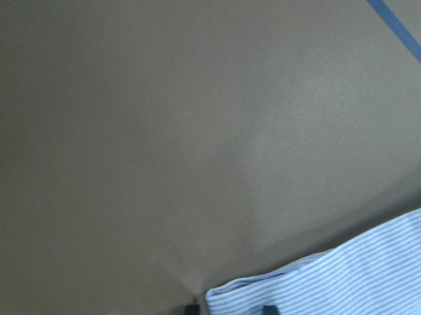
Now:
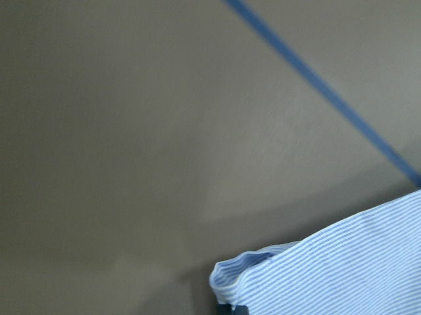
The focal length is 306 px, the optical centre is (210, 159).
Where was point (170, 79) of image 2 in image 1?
out of view
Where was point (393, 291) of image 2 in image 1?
out of view
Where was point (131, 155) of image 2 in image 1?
[191, 80]
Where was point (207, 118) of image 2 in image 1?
[274, 48]
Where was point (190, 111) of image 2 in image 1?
[256, 38]
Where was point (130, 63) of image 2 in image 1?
out of view
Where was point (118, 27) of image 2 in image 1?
out of view
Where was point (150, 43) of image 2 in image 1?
out of view
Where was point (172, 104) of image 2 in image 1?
[238, 27]
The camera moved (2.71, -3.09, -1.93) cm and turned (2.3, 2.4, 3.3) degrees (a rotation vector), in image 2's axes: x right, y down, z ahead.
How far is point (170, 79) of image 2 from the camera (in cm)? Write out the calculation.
Same point in image 1: out of view, so can't triangulate
Depth by eye ≈ 18.7 cm
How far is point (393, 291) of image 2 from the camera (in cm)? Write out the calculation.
Same point in image 1: out of view, so can't triangulate
Depth by eye ≈ 23.5 cm
